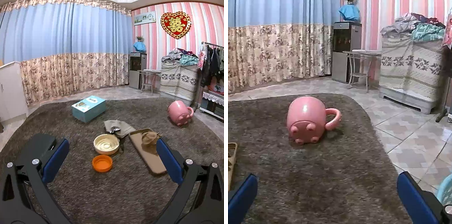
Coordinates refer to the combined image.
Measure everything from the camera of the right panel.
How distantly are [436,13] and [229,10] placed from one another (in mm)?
2734

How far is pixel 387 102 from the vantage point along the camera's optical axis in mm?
2116

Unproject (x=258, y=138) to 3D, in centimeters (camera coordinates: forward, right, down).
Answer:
(32.5, -16.4, 5.2)

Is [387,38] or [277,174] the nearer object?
[277,174]

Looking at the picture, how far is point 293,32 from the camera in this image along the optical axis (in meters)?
2.51

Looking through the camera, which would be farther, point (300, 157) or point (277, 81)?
point (277, 81)

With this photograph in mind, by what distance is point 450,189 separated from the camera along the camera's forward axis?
0.823 feet

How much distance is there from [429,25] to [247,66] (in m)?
2.47

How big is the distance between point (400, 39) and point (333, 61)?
4.573 ft

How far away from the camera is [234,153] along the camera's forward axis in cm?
26.0

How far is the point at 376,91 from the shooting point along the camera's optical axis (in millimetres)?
2504

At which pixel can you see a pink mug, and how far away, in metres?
(309, 122), 0.303 metres

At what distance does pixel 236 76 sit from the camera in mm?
2171

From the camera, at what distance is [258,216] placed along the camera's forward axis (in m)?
0.17

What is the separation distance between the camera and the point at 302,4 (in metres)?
2.40

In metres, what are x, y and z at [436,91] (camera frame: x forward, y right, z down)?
(1.775, 1.098, -0.243)

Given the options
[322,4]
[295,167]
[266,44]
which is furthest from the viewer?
[322,4]

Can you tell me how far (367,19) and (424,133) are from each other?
6.841 ft
